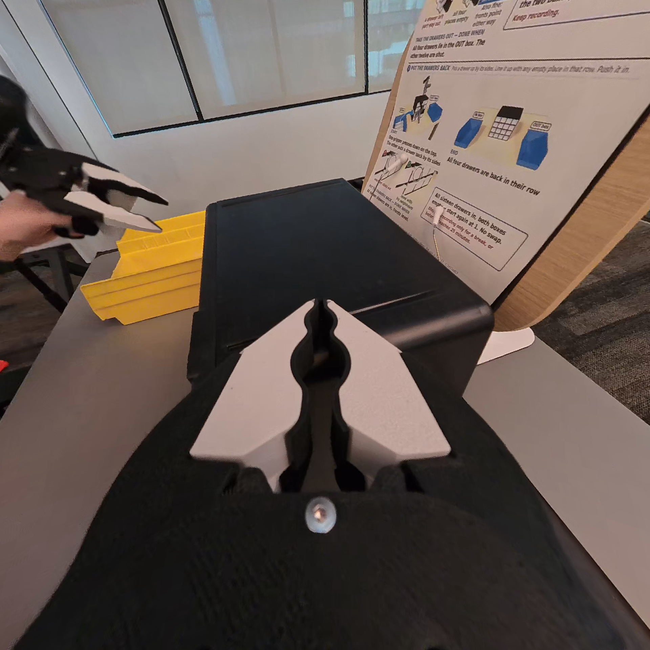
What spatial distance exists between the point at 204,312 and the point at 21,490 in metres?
0.37

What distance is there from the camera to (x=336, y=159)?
2.81 metres

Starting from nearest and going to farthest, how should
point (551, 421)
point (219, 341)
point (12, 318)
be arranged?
point (219, 341), point (551, 421), point (12, 318)

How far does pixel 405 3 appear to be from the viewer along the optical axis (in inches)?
90.73

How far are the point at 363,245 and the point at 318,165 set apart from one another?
3.03 m

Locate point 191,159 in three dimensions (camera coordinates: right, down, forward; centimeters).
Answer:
(-119.1, -147.1, 242.6)

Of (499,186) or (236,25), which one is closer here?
(499,186)

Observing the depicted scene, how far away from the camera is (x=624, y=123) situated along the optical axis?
16.3 centimetres

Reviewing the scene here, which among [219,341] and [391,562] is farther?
[219,341]

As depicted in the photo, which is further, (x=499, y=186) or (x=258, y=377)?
(x=499, y=186)

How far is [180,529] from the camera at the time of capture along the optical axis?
0.158ft

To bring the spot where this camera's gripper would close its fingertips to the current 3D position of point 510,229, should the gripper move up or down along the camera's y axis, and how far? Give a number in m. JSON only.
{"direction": "up", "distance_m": 0.066}

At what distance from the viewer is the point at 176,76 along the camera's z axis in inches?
83.78

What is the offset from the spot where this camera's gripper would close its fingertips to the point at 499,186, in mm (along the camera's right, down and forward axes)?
(151, -106, 80)

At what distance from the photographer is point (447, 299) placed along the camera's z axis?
0.502 feet

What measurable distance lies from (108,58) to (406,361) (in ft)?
10.25

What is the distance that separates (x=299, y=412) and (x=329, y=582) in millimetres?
37

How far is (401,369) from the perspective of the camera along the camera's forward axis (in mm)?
89

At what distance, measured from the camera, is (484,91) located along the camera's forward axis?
243mm

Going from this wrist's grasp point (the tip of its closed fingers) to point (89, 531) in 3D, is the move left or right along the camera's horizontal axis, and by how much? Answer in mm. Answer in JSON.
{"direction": "left", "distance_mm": 43}

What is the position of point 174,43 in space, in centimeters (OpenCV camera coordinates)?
(-112.1, -209.4, 202.6)

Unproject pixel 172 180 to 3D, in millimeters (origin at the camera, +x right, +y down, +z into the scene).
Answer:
(-1387, -1310, 2475)

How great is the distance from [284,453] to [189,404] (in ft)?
0.10

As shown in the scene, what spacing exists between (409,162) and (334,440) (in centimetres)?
36.5

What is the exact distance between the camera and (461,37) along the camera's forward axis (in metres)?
0.26

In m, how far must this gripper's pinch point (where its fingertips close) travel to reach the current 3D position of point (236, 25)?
3.06

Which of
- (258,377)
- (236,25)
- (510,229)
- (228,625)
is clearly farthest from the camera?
(236,25)
